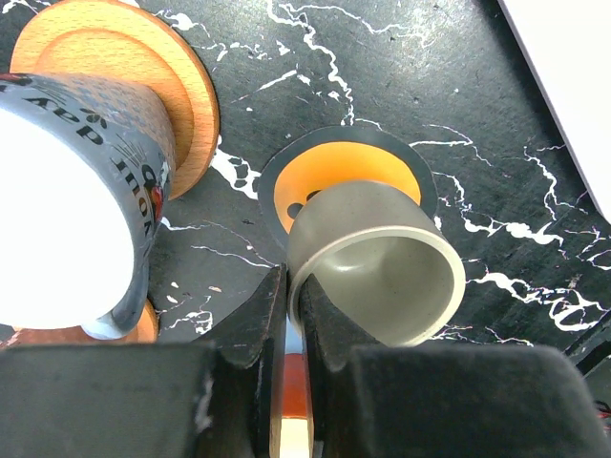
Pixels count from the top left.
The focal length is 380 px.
excess range of the surface at (x=20, y=330) relative to the surface at (x=500, y=52) ... 40mm
depth reading for the surface at (x=376, y=215) ... 130mm
the surface at (x=42, y=88) camera range ... 92mm
